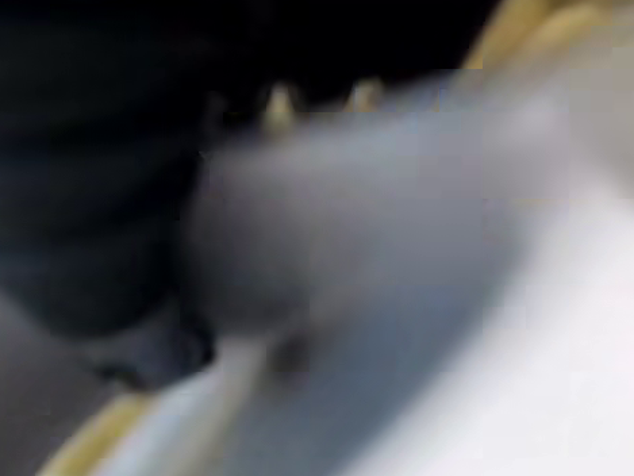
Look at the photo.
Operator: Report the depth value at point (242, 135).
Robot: I'd say 12.3 cm.
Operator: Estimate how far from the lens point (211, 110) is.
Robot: That's 11.3 cm.
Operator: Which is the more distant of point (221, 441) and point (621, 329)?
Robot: Point (221, 441) is the more distant one.
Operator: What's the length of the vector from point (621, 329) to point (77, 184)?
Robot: Best guess: 11.8 cm.
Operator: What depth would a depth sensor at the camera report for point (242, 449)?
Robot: 12.3 cm or so.
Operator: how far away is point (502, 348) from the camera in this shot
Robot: Estimated at 10.5 cm.
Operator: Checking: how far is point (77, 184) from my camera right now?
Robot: Approximately 8.3 cm.
